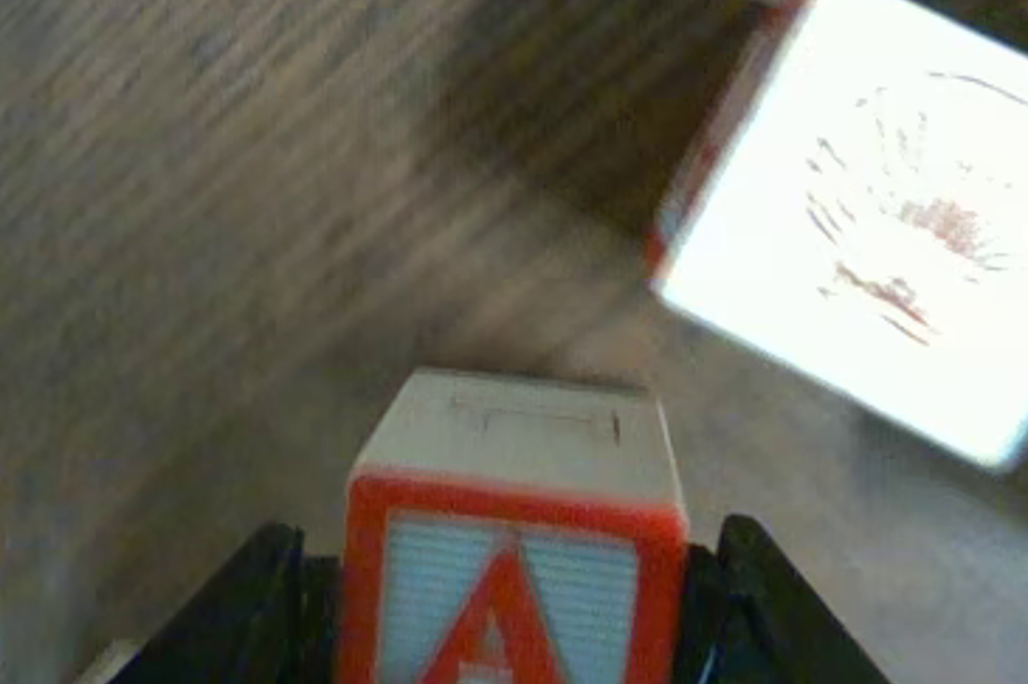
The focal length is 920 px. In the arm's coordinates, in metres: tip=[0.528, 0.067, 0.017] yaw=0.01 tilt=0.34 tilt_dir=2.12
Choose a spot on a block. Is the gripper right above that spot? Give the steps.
Block: pixel (516, 539)
Going straight down, the gripper lands at: (446, 577)
Gap right in the picture: about 0.010 m
Gap up in the picture: about 0.018 m
Picture right, in the arm's axes = (cos(yaw), sin(yaw)) = (cos(0.01), sin(0.01)) = (1.000, 0.010)
Picture up, in the arm's axes = (-sin(yaw), cos(yaw)) = (-0.010, 1.000)
Move = gap right * picture right + gap up * picture up = 0.010 * (1.000, 0.010) + 0.018 * (-0.010, 1.000) = (0.010, 0.018) m
Target = tip + move = (0.528, 0.067) + (0.010, 0.018) = (0.538, 0.085) m
Distance to move = sqrt(0.010^2 + 0.018^2) = 0.021 m
Lined up (within 0.02 m)? 0.021 >= 0.02, so no
